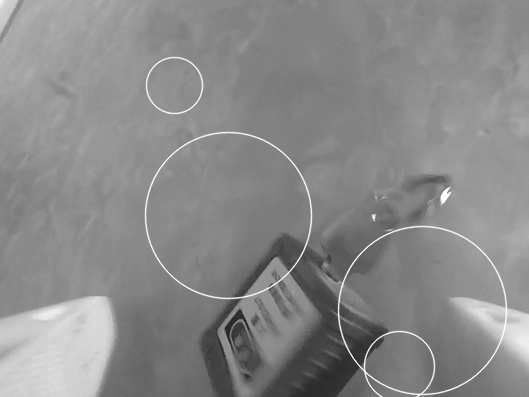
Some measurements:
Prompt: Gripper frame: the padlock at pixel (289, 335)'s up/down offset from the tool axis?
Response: 13 mm down

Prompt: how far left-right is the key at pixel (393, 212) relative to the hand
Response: 37 mm right

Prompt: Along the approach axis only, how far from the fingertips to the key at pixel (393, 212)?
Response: Approx. 33 mm

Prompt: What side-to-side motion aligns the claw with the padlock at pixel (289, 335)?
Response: 4 mm right

